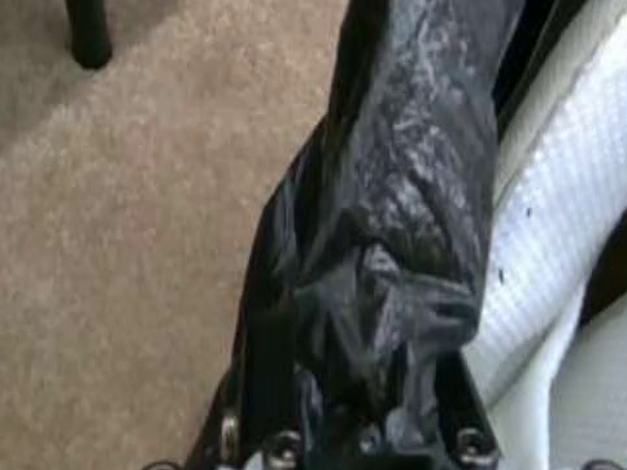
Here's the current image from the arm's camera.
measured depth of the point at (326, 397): 10.6 centimeters
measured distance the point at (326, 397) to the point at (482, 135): 5.2 centimeters
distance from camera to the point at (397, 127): 12.2 centimeters
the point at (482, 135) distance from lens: 12.9 centimeters
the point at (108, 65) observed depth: 43.1 centimeters
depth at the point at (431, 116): 12.4 centimeters
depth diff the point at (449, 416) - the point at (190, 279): -27.9 centimeters
